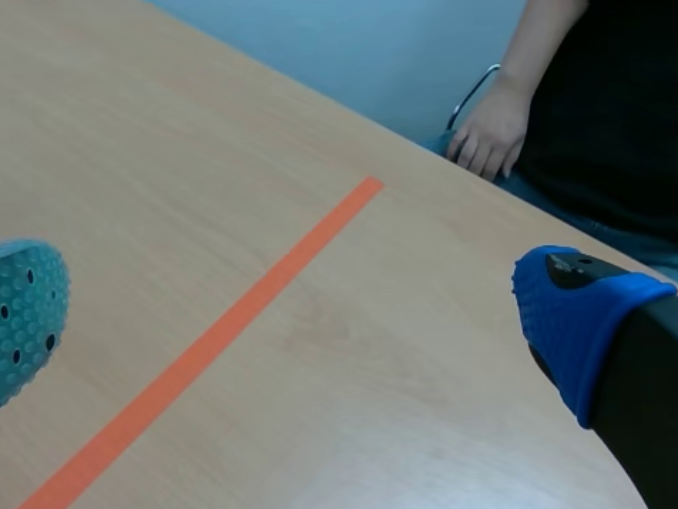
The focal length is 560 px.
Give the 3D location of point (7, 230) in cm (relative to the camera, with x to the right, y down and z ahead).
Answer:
(-25.5, -1.9, 42.8)

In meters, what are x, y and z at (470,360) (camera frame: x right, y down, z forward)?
(0.105, 0.084, 0.445)

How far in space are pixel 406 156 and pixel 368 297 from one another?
219mm

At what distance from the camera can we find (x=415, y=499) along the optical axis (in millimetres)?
356

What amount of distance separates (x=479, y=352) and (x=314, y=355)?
0.452 feet

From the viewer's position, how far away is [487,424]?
1.336ft

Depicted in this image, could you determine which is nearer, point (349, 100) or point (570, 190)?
point (570, 190)

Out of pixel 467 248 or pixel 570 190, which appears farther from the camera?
pixel 570 190

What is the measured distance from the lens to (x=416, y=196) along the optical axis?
57.5 centimetres

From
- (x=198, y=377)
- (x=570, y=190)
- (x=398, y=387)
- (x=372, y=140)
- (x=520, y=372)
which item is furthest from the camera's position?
(x=570, y=190)

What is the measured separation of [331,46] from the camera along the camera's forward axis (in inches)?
42.41

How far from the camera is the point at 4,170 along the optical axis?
47.0 cm

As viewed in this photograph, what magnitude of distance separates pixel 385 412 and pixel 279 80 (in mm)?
431

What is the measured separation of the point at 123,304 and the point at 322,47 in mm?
814

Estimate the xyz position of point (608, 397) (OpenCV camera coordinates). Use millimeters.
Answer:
(45, 24, 92)

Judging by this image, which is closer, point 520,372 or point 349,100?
point 520,372

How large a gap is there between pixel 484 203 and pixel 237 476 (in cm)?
38.5

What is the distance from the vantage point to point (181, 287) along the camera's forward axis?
42.8 centimetres

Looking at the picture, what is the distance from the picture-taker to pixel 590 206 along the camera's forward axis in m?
0.806

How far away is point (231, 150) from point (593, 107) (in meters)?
0.503

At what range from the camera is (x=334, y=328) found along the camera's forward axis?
0.434 m

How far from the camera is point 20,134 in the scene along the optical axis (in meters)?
0.504

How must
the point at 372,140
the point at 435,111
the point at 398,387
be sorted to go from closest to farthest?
1. the point at 398,387
2. the point at 372,140
3. the point at 435,111
